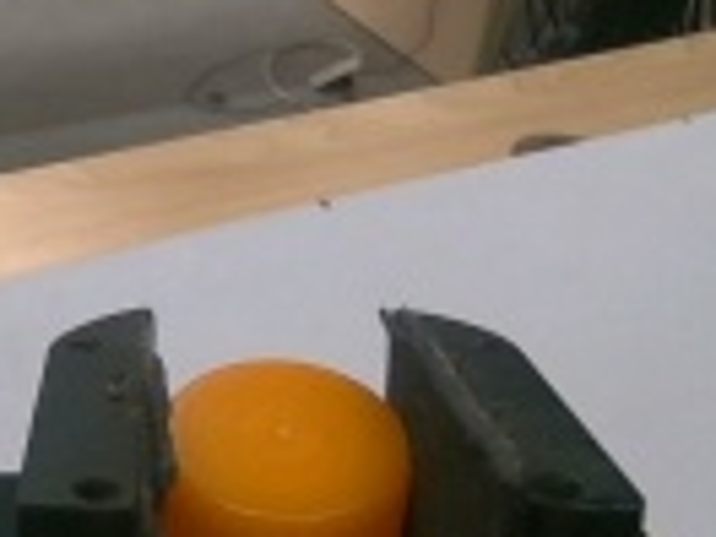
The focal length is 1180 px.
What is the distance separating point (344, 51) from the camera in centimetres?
221.2

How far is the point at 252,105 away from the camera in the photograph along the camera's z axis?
6.535 feet

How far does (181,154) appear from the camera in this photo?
54.7cm

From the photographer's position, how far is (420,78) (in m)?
2.122

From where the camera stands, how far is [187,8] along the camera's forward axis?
7.527ft

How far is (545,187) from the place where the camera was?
0.521m

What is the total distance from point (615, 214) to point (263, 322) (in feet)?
0.558

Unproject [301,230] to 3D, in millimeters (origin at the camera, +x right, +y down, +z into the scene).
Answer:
(-24, -14, 470)

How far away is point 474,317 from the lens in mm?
438

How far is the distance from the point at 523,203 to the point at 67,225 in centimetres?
18.8

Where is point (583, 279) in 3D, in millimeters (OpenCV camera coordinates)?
(83, 5, 468)

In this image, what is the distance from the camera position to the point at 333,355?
0.408 meters

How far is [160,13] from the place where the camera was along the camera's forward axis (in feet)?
7.383

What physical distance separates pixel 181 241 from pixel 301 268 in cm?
4.7

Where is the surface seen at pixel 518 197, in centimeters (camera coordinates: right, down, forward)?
(6.4, -2.8, 51.2)
